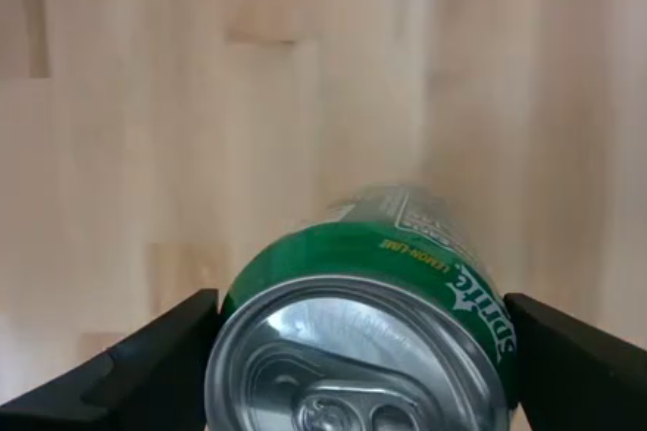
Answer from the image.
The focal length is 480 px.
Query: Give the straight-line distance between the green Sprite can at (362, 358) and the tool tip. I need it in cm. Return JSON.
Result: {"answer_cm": 2.7}
